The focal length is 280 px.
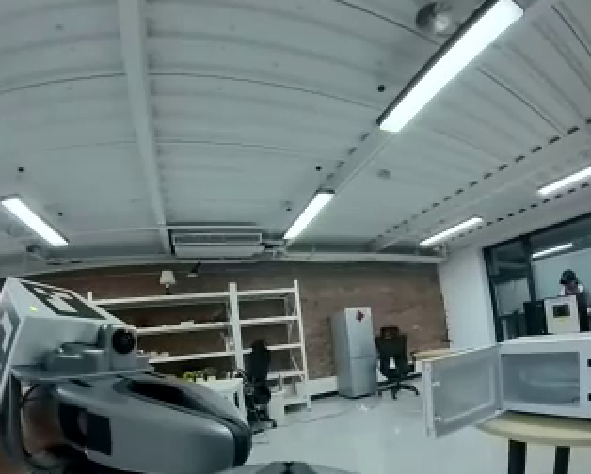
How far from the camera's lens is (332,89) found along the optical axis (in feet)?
8.199

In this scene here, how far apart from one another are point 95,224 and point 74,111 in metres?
2.306

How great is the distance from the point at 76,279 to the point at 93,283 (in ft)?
1.148

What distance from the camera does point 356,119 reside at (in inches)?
113.72

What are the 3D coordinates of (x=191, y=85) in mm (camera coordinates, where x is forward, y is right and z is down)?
(2264, -819, -1259)

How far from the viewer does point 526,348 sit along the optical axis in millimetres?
841

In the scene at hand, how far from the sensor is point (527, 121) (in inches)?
107.50

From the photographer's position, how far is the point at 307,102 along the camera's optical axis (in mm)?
2636

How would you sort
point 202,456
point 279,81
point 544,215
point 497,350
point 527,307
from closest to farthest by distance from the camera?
point 202,456, point 497,350, point 279,81, point 527,307, point 544,215

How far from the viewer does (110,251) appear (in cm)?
467.4

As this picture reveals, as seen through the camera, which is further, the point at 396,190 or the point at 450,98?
the point at 396,190

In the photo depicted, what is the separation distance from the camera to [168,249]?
15.604 feet

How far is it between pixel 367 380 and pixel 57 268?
19.818 ft

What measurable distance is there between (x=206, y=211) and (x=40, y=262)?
3203 mm

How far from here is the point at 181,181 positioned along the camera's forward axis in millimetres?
3496

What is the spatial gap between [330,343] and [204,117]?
4308mm

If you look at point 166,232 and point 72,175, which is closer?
point 72,175

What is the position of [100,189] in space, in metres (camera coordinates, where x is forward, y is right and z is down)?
(3.234, -2.350, -0.711)

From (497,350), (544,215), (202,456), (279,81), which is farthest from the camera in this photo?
(544,215)

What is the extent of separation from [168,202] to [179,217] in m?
0.495

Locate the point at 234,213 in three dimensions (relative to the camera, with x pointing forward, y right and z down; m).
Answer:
(4.517, -0.944, -0.384)

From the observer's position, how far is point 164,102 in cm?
236.1

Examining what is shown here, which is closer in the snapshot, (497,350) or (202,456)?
(202,456)
